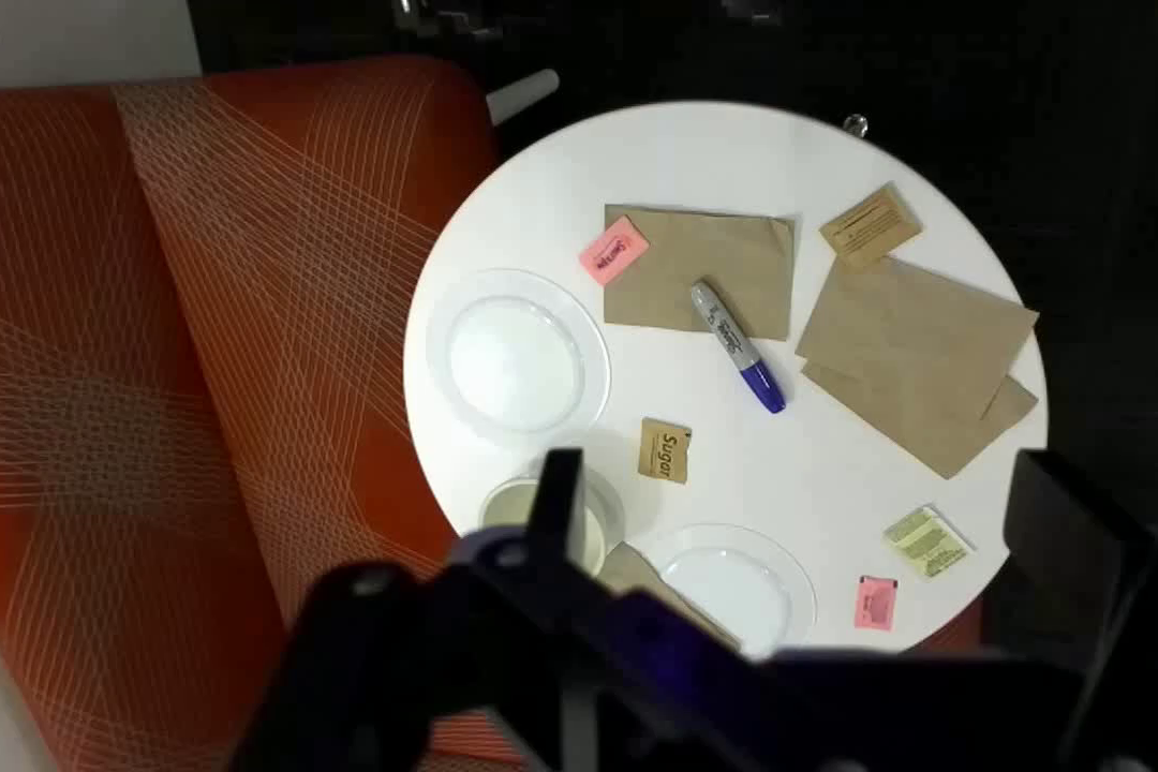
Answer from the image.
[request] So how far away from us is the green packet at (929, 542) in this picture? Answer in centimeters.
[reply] 74.2cm
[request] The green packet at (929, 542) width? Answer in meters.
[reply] 0.068m
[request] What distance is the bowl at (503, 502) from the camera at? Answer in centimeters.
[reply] 79.3cm
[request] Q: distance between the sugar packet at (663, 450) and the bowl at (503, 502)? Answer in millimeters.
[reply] 173mm
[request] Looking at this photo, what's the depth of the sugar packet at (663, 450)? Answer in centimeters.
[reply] 75.7cm
